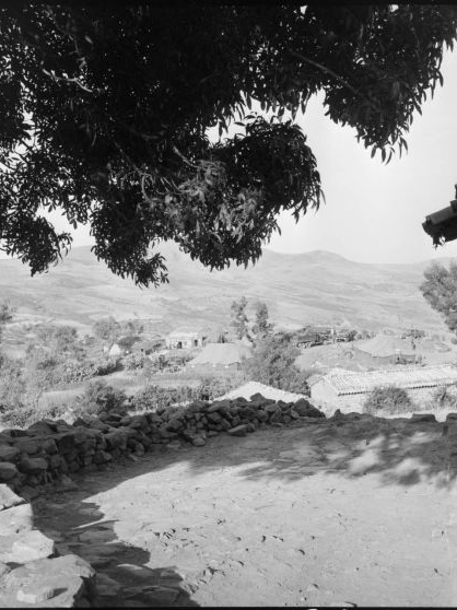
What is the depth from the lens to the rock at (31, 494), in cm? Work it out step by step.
Edges: (20, 493), (38, 493)
Actual span across the line of sight: about 21.5 cm
Span in the image = 38 - 20 = 18 px
Focal length: about 540 px
Depth = focal length * actual span / span in the image = 540 * 21.5 / 18 = 645.0 cm
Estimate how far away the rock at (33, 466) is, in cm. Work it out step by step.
Edges: (19, 465), (48, 466)
Actual span across the line of sight: about 36.8 cm
Span in the image = sqrt((48 - 19)^2 + (466 - 465)^2) = 29 px
Depth = focal length * actual span / span in the image = 540 * 36.8 / 29 = 685.2 cm
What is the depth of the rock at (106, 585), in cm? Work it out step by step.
Edges: (95, 585), (121, 585)
Actual span across the line of sight: about 17.3 cm
Span in the image = 121 - 95 = 26 px
Depth = focal length * actual span / span in the image = 540 * 17.3 / 26 = 359.3 cm
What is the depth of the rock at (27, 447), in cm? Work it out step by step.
Edges: (14, 446), (38, 446)
Actual span across the line of sight: about 32.7 cm
Span in the image = 38 - 14 = 24 px
Depth = focal length * actual span / span in the image = 540 * 32.7 / 24 = 735.8 cm
